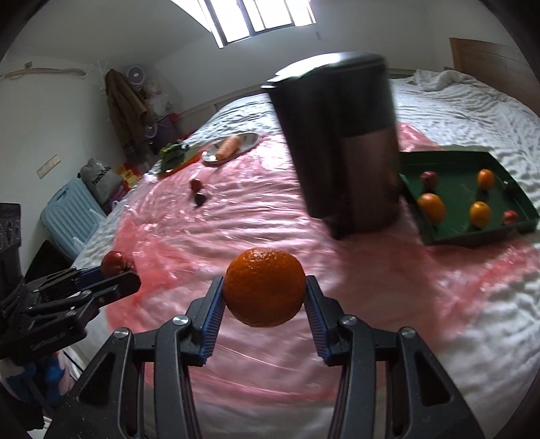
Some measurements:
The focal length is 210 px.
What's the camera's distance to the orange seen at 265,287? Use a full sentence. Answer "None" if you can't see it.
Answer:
The z-distance from the camera to the orange seen at 265,287 is 9.5 cm.
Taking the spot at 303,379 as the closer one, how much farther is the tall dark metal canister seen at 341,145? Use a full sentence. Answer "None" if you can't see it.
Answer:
The tall dark metal canister seen at 341,145 is farther from the camera than the spot at 303,379 by 5.5 cm.
